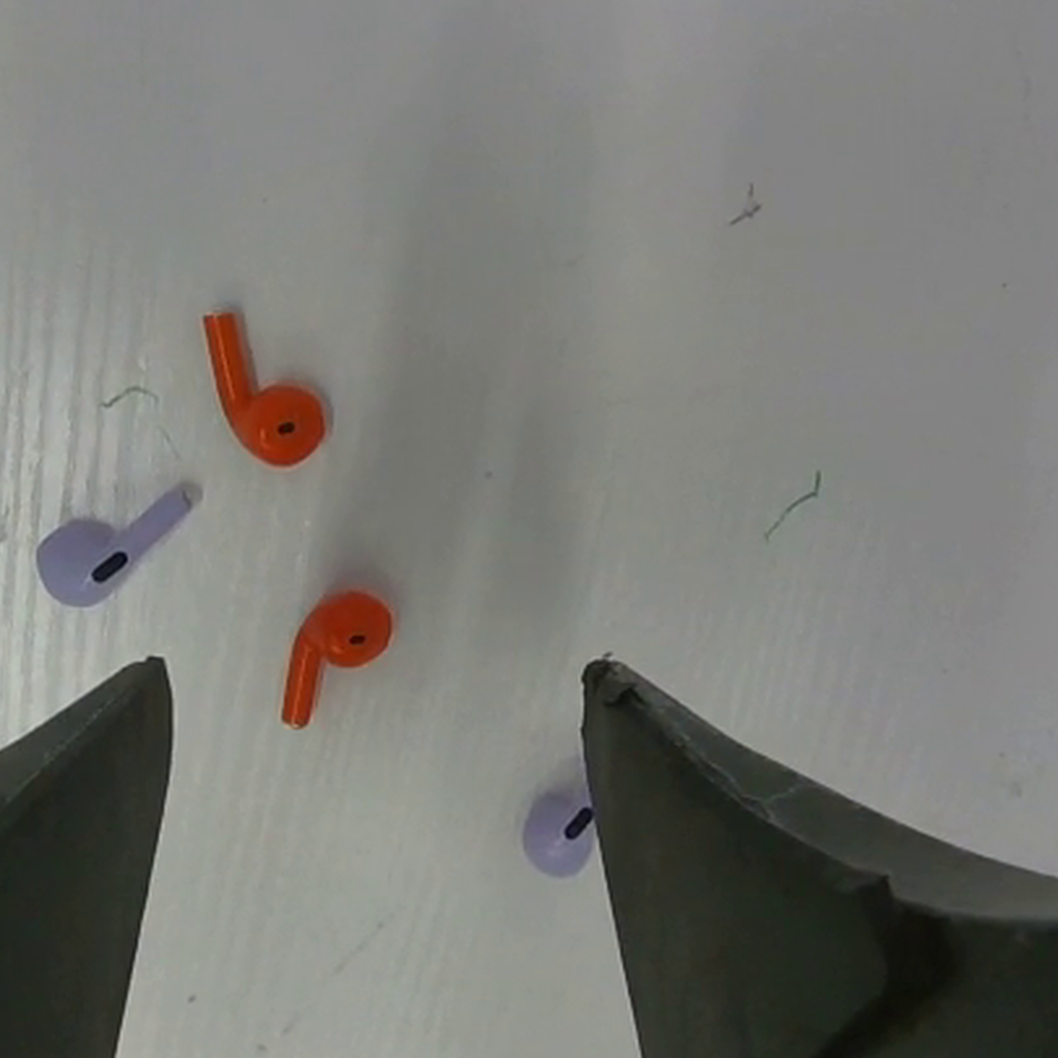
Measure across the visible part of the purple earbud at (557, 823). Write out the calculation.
Real size ≈ 1.8 cm
Edge pixels: (557, 790), (557, 876)
Size in pixels = 876 − 790 = 86 px
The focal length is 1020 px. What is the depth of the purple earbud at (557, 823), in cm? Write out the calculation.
Depth = focal length × real size ÷ size in pixels = 1020 × 1.8 ÷ 86 = 21.3 cm
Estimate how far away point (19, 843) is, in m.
0.087
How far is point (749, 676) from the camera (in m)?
0.214
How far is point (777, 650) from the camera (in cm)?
21.3
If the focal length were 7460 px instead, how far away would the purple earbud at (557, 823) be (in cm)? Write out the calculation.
Depth = focal length × real size ÷ size in pixels = 7460 × 1.8 ÷ 86 = 156.1 cm
